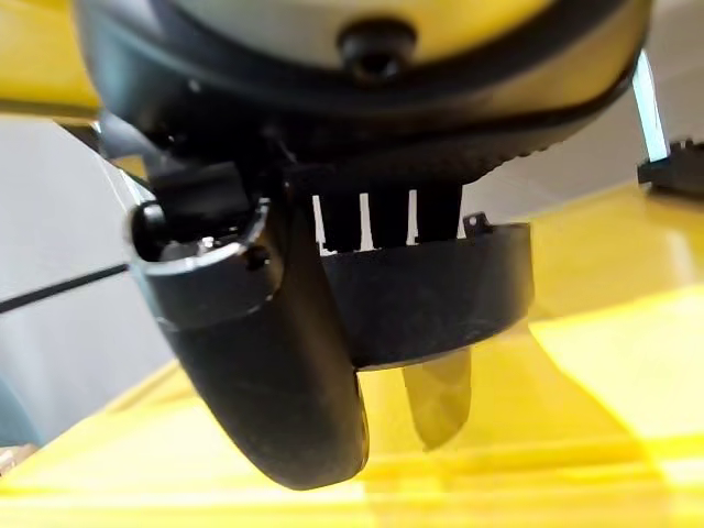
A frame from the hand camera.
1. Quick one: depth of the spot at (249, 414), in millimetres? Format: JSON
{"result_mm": 62}
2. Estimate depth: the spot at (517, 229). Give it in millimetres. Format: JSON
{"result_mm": 88}
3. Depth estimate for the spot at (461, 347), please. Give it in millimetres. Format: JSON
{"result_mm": 82}
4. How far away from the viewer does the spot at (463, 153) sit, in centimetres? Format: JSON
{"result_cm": 6.3}
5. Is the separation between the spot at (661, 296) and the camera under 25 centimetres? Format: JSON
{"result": true}
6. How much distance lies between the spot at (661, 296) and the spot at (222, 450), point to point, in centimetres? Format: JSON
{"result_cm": 25.1}
